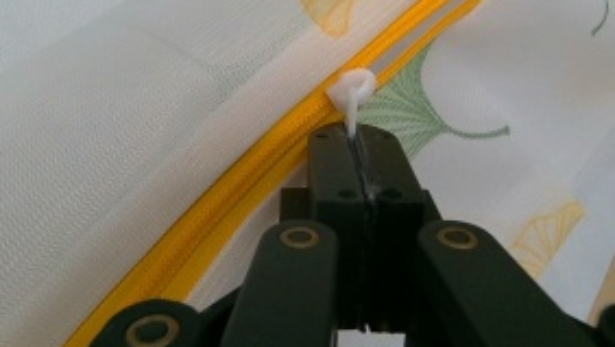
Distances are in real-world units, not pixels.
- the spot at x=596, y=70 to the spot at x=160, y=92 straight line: 19.1 cm
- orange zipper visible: Yes
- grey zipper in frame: No
